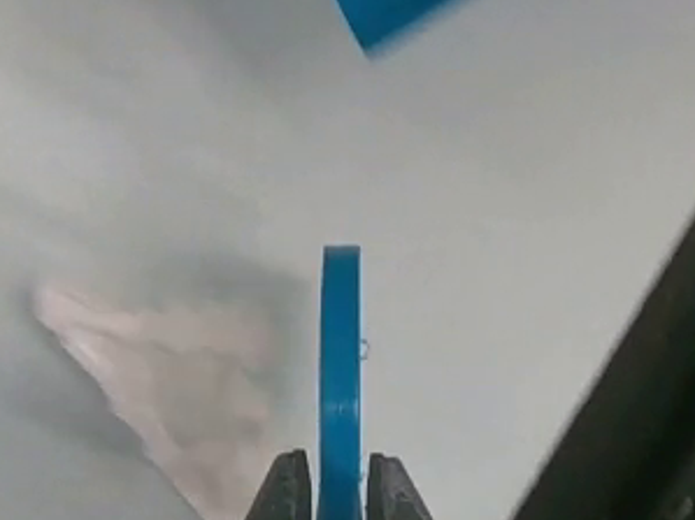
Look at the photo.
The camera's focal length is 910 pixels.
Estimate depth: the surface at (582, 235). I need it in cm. 28.1 cm.
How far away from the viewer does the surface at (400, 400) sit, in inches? 11.4 in.
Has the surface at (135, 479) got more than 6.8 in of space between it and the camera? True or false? True.
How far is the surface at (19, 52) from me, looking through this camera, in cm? 26.7 cm.
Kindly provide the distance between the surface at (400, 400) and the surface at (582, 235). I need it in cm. 7.7 cm.
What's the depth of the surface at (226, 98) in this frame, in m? 0.271 m.
